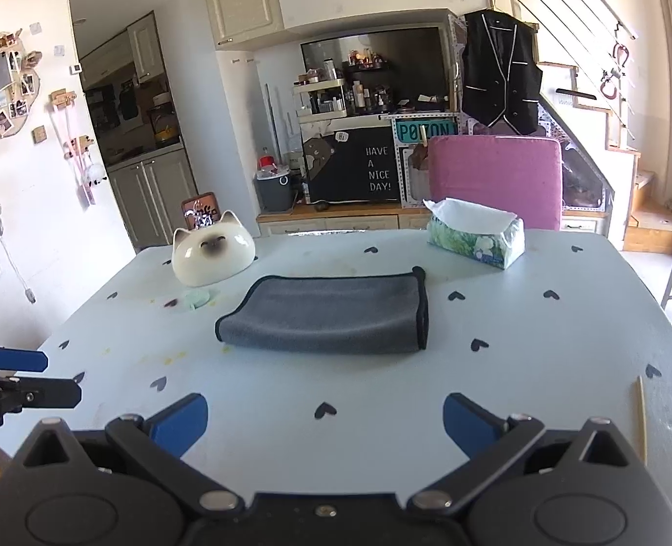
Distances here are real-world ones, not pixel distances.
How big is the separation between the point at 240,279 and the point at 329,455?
0.43 m

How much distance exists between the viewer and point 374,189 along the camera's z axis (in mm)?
2253

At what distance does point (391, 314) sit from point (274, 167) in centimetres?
216.1

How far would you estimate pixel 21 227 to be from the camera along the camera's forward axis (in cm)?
90.9

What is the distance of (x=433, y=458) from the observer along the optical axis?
1.008 ft

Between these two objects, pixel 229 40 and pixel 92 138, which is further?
pixel 229 40

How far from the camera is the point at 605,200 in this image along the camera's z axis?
1796 mm

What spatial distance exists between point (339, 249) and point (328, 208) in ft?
5.62

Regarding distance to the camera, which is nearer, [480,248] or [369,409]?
[369,409]

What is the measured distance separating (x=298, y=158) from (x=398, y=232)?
1900mm

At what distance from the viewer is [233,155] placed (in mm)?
2285

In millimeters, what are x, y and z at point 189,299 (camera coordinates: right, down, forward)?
(-274, 47, 638)

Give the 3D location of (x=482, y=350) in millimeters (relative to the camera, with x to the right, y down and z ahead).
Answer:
(185, 95, 424)

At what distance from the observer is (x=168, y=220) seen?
2.70 m

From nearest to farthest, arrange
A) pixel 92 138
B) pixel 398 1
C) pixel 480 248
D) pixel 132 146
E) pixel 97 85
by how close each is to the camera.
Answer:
pixel 480 248
pixel 92 138
pixel 398 1
pixel 97 85
pixel 132 146

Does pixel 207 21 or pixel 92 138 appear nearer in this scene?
pixel 92 138

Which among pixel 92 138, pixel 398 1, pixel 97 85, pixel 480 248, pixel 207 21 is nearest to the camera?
pixel 480 248

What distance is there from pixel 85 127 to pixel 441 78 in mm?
2077

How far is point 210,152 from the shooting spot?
2.31m

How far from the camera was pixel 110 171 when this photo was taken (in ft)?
8.38

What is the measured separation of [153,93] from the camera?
90.68 inches

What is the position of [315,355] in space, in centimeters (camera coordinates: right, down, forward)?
(-2.6, 10.8, 46.5)

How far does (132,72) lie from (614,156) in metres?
3.63
